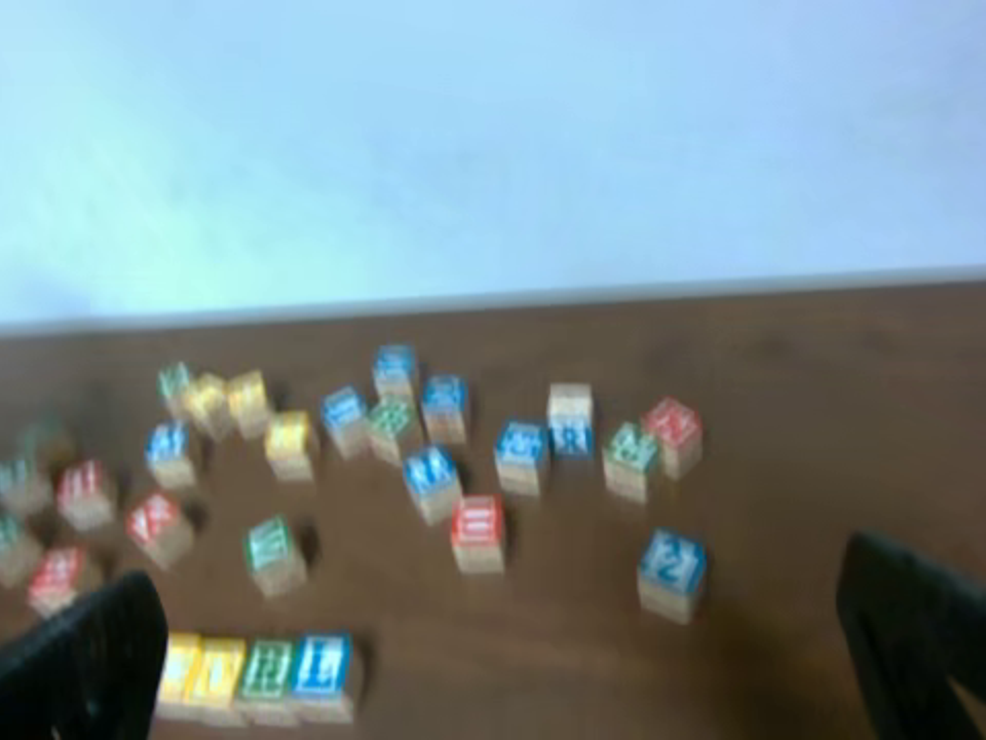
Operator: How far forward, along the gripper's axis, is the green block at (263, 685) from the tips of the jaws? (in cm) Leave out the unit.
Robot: 18.5
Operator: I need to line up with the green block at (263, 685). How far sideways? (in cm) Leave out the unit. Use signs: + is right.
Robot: -11.8
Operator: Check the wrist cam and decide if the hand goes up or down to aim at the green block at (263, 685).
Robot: down
